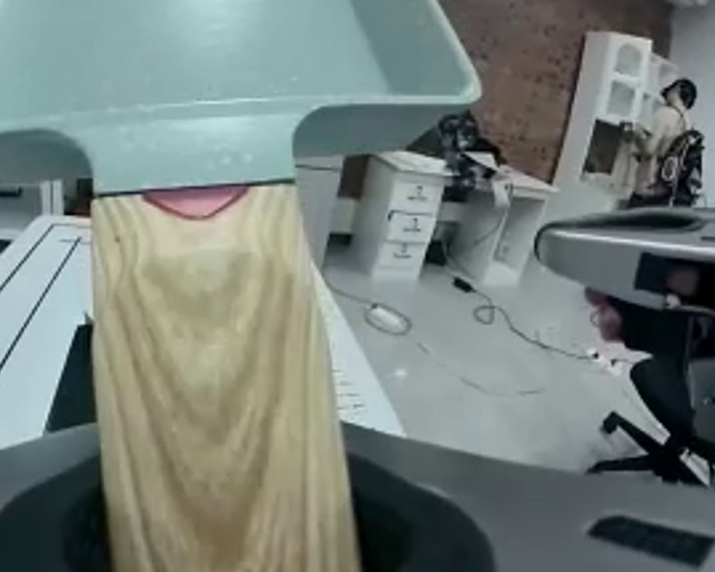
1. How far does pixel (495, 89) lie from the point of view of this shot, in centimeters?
roughly 286.7 centimeters
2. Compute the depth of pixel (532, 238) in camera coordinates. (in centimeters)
roughly 293.5 centimeters
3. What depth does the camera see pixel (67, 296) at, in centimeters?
roughly 50.7 centimeters
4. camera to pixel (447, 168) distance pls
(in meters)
roughly 2.427 meters
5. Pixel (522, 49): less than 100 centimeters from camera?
no
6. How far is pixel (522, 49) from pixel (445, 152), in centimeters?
roughly 114.0 centimeters
